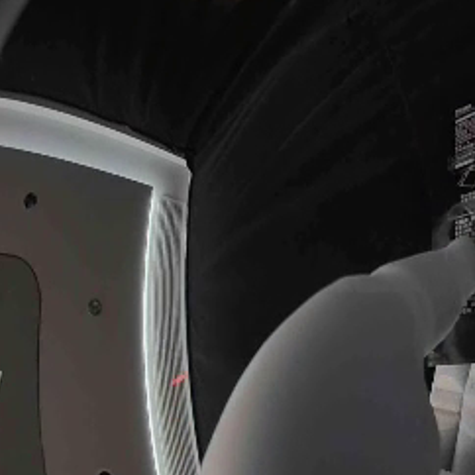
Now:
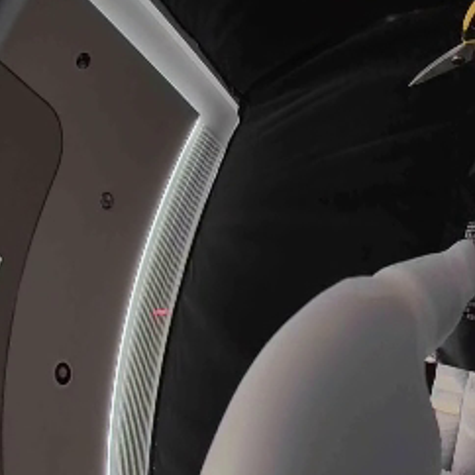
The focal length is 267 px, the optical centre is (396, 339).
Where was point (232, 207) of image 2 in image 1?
[210, 248]
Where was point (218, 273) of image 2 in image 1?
[217, 312]
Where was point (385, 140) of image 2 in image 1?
[325, 102]
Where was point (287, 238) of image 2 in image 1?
[266, 241]
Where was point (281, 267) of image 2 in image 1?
[270, 269]
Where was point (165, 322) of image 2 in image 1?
[185, 386]
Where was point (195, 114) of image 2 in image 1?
[148, 189]
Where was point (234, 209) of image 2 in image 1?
[212, 248]
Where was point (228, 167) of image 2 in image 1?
[195, 218]
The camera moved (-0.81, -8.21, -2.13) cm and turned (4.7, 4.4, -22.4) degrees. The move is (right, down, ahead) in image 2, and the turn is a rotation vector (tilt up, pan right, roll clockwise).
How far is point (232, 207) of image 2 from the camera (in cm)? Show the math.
Match in image 1: (210, 248)
Lens distortion: too large to triangulate
Depth ≈ 96.8 cm
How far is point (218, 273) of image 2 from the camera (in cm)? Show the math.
Match in image 1: (217, 312)
Lens distortion: too large to triangulate
Depth ≈ 89.5 cm
